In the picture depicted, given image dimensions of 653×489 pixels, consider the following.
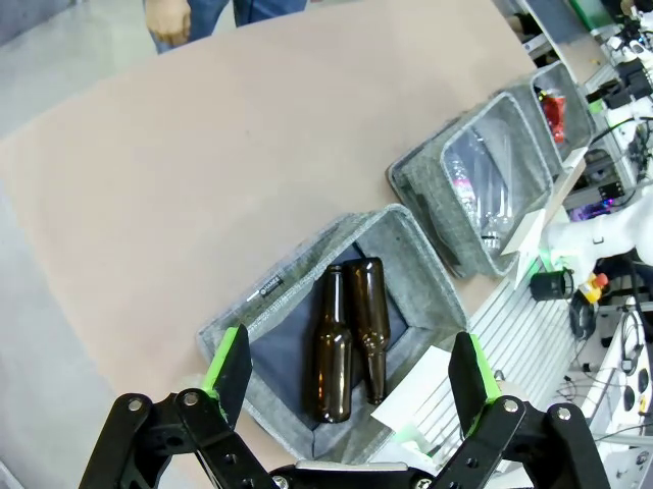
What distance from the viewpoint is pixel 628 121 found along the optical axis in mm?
1330

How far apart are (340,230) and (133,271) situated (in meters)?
0.267

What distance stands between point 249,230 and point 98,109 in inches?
10.48

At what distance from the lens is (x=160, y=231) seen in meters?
0.420

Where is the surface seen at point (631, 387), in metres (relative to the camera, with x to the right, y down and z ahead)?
(1.121, 0.508, 0.960)

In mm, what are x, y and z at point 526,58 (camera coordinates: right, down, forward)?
(566, -542, 842)

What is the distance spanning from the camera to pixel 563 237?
904 millimetres

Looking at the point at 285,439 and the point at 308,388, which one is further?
the point at 308,388

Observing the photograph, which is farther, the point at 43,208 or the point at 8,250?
the point at 8,250

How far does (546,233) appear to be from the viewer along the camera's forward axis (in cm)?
94.8

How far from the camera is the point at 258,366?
1.440ft

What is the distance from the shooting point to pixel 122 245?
1.307 feet

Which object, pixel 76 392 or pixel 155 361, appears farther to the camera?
pixel 76 392

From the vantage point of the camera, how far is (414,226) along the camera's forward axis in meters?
0.445

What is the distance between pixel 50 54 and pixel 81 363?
126.1 centimetres

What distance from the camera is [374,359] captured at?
0.468m

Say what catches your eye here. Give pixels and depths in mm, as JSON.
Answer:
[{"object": "BOTTLE basket", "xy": [297, 290], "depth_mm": 371}]

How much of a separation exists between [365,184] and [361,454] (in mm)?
379
